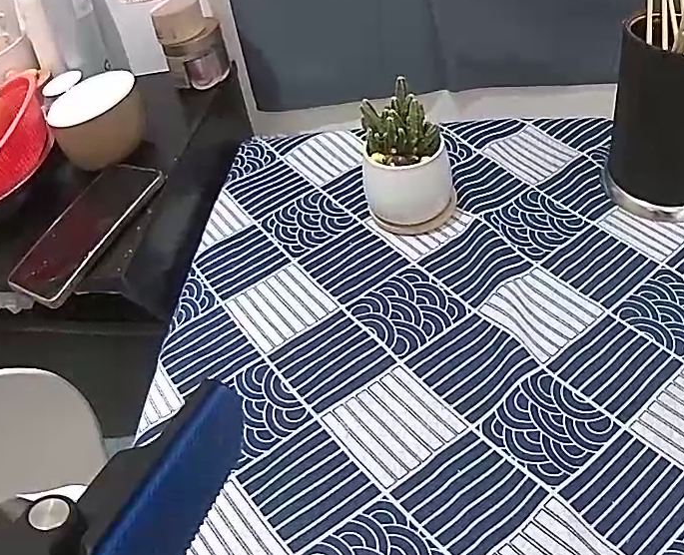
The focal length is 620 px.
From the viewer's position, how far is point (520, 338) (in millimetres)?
436

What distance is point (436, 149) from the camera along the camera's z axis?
509mm

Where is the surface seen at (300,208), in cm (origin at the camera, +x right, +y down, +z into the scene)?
(-4.1, -6.6, 59.4)

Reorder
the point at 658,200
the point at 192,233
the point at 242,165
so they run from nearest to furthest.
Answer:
the point at 658,200, the point at 192,233, the point at 242,165

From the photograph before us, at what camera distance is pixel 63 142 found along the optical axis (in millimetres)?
550

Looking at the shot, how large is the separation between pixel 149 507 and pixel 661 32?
1.764 feet

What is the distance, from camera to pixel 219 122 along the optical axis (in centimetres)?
66.5

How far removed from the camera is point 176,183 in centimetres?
57.1

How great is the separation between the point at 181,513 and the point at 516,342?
0.371 metres

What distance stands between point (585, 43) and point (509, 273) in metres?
0.326

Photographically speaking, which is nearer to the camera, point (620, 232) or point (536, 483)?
point (536, 483)

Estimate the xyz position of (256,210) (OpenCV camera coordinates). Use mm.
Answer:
(-86, -65, 603)

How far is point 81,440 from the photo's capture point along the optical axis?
1.797 ft

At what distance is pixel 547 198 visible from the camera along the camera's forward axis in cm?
54.3

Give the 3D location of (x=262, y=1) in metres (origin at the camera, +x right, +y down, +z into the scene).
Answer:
(-0.102, -0.304, 0.643)

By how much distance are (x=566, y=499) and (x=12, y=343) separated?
55.5cm

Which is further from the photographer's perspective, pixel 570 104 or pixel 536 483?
pixel 570 104

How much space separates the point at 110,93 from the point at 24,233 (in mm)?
158

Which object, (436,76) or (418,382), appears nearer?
(418,382)

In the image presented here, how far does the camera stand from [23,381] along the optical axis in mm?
491

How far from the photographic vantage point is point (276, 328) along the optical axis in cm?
49.3

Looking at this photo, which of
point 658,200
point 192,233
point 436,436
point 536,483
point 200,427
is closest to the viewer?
point 200,427

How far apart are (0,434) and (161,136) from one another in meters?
0.336
